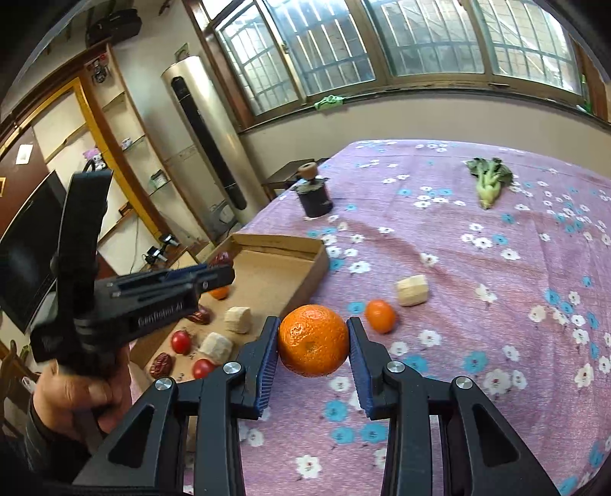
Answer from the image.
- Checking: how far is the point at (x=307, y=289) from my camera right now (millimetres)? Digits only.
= 279
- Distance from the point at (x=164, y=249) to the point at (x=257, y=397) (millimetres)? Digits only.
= 2027
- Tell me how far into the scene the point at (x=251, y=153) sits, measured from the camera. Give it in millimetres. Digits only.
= 2013
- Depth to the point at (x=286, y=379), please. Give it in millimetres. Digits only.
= 219
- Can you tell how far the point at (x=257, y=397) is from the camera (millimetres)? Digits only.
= 68
